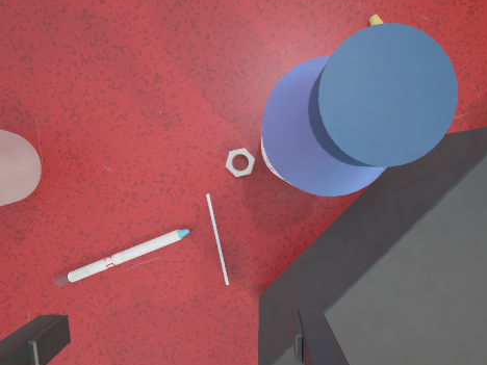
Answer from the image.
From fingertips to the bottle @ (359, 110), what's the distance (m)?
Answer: About 0.09 metres
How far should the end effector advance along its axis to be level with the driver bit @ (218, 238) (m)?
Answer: About 0.12 metres
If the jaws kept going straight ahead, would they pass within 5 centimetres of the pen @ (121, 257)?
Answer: Nope
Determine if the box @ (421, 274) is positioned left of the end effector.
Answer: Nope
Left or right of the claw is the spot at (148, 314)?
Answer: Left
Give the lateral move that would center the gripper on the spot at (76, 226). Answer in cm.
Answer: 12 centimetres left
